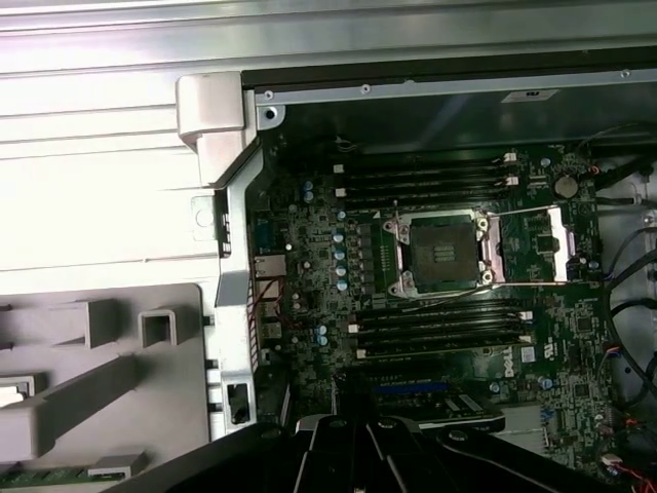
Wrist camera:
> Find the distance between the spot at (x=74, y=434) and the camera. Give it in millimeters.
361
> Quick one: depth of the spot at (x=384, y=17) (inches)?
14.8
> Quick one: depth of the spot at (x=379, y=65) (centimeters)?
20.9
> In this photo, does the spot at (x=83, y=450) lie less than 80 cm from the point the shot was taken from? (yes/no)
yes
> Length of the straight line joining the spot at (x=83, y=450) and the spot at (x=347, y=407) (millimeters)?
344
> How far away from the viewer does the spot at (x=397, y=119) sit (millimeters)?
260
